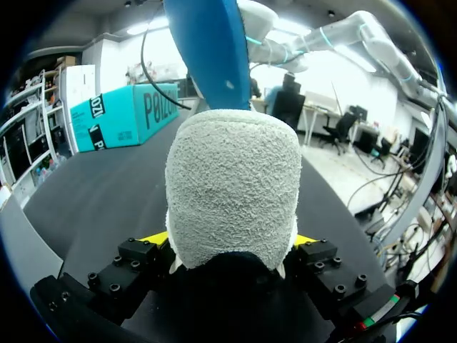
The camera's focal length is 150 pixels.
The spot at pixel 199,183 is 0.091 m above the table.
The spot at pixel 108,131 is 0.052 m above the table.
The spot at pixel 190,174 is 0.093 m above the table.
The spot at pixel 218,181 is 0.093 m above the table.
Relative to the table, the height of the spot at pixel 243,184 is 0.092 m.
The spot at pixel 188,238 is 0.067 m above the table.
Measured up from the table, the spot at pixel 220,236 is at 0.071 m.
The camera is 0.125 m above the table.
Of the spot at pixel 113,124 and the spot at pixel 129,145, the spot at pixel 129,145 is lower.
